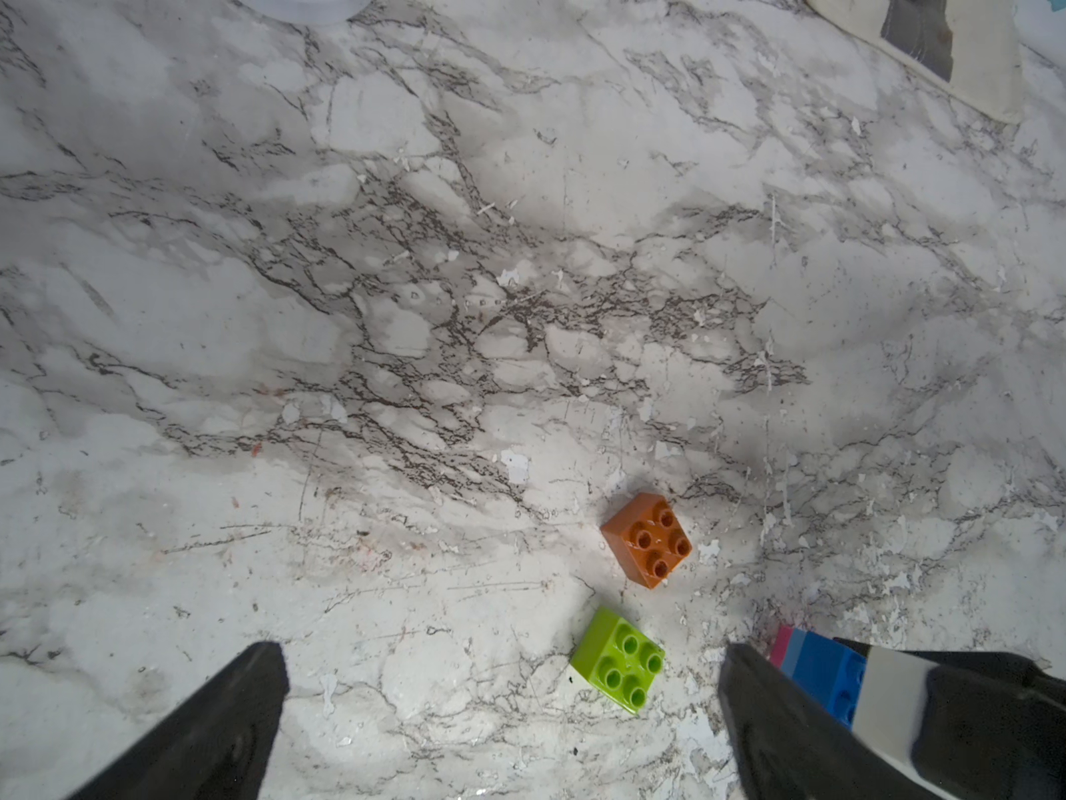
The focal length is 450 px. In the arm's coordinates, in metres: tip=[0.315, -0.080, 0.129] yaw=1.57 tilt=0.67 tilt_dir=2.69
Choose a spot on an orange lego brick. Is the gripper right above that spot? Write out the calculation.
Orange lego brick: at (646, 537)
Going straight down, the gripper lands at: (412, 558)
Gap right in the image ≈ 0.109 m
Gap up in the image ≈ 0.006 m
Image right, in the arm's axes = (cos(yaw), sin(yaw)) = (cos(1.57), sin(1.57)) = (0.001, 1.000)
Image up, in the arm's axes = (-sin(yaw), cos(yaw)) = (-1.000, 0.001)
Move = gap right · image right + gap up · image up = 0.109 · (0.001, 1.000) + 0.006 · (-1.000, 0.001) = (-0.006, 0.109) m
Goal = tip + move = (0.315, -0.080) + (-0.006, 0.109) = (0.309, 0.029) m
Distance to move = √((-0.006)² + 0.109²) = 0.109 m
Lined up (within 0.02 m)? 0.109 ≥ 0.02, so no
